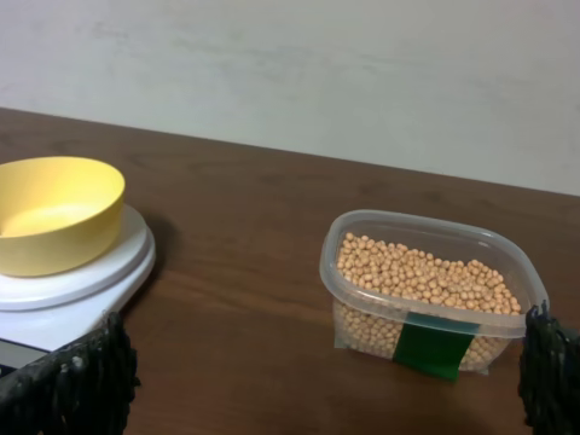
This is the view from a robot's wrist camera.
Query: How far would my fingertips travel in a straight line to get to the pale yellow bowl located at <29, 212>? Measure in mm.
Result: 324 millimeters.
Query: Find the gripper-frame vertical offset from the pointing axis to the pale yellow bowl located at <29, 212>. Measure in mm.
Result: Down by 57 millimeters.
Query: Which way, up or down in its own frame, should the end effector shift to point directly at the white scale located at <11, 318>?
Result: Down.
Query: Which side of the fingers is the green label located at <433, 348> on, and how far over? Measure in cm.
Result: Right by 7.5 centimeters.
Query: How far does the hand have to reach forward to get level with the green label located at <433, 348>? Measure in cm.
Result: 13.2 centimeters.
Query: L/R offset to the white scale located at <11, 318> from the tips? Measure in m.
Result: Left by 0.207 meters.
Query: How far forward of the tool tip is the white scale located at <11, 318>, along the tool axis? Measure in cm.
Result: 13.3 centimeters.
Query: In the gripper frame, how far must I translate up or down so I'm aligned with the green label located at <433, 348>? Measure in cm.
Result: Down by 12.0 centimeters.
